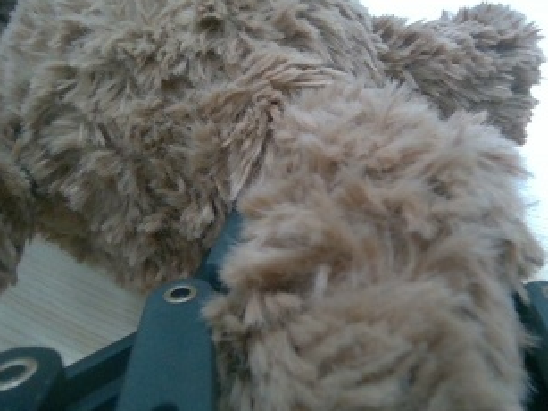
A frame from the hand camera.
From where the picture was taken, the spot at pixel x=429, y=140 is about 7.5 centimeters away.
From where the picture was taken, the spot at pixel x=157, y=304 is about 7.4 centimeters away.
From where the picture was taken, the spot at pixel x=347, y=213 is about 7.0 centimeters away.
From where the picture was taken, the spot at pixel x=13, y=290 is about 19.5 centimeters away.
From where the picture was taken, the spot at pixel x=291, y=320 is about 6.3 centimeters away.
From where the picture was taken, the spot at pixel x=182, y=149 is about 9.5 centimeters away.
